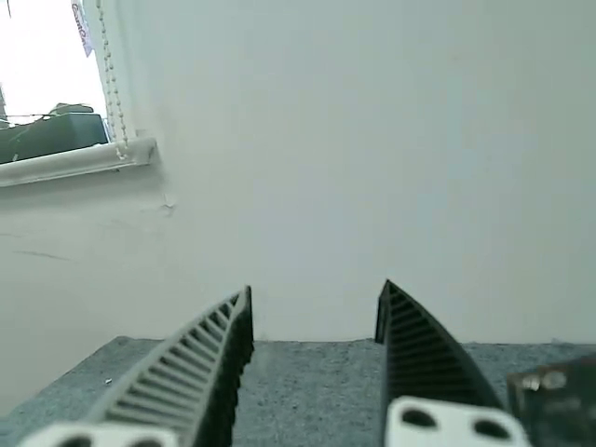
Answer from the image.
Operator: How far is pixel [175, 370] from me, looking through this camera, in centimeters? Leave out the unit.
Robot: 9.0
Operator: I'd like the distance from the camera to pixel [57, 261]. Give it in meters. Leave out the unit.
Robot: 0.618
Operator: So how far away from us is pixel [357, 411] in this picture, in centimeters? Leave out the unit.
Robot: 37.5
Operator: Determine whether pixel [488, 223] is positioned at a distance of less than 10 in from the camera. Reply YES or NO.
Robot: NO
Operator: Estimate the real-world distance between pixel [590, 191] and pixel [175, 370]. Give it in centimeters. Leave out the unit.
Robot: 43.0
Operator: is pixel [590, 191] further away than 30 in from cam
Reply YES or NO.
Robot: NO
